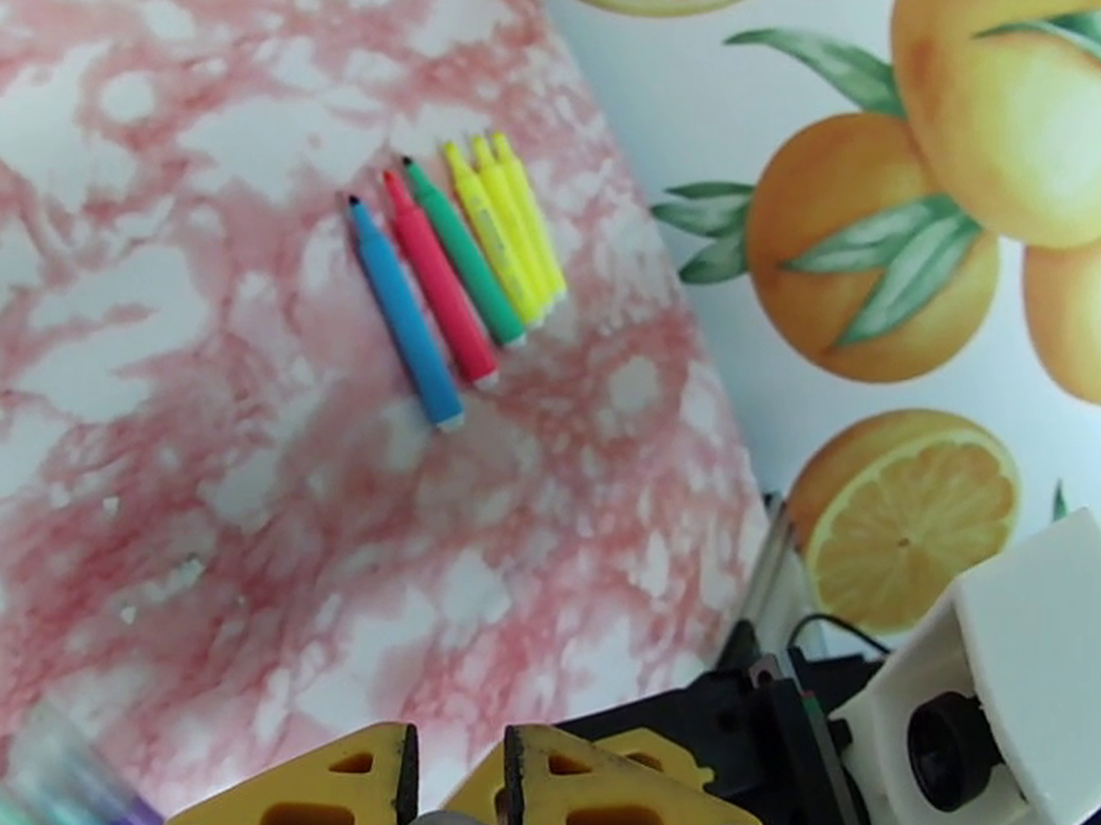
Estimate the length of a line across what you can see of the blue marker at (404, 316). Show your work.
Physical span ≈ 12.2 cm
Edge pixels: (353, 196), (452, 427)
Span in pixels = √((452 - 353)² + (427 - 196)²) = 251 px
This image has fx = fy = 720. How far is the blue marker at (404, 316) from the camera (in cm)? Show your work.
Depth = focal length · physical span / span in pixels = 720 · 12.2 / 251 = 35.0 cm
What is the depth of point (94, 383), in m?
0.224
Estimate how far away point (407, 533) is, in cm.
31.6
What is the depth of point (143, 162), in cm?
25.7
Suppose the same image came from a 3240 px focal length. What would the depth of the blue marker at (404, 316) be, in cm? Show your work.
Depth = focal length · physical span / span in pixels = 3240 · 12.2 / 251 = 157.5 cm
